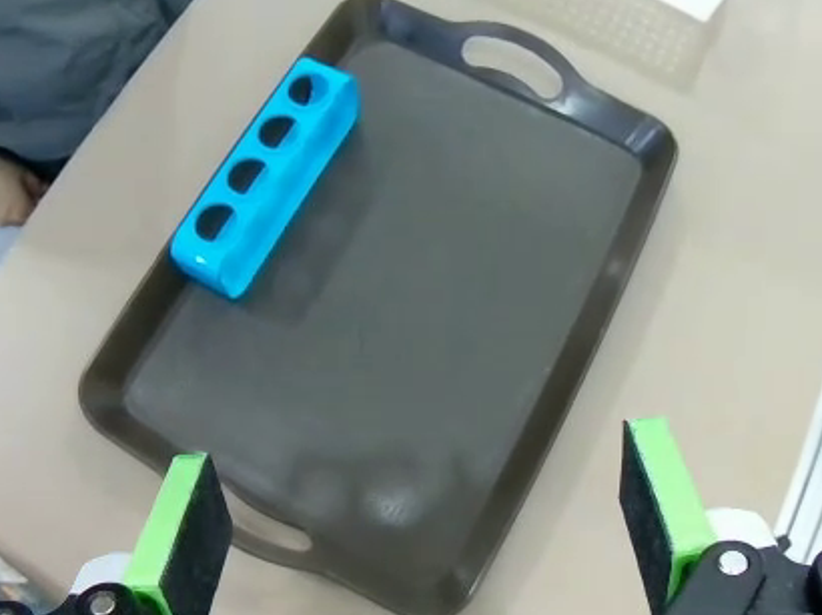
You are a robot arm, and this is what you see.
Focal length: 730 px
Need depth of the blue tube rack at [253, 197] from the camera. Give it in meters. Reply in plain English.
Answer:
The distance between the lens and the blue tube rack at [253, 197] is 0.463 m.
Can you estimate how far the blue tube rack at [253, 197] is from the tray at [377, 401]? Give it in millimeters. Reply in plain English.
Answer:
The estimated distance from the blue tube rack at [253, 197] to the tray at [377, 401] is 156 mm.
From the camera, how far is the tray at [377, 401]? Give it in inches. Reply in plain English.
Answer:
The range from the camera to the tray at [377, 401] is 18.6 in.
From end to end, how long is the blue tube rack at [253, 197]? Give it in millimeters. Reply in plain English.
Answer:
From one end to the other, the blue tube rack at [253, 197] is roughly 174 mm.
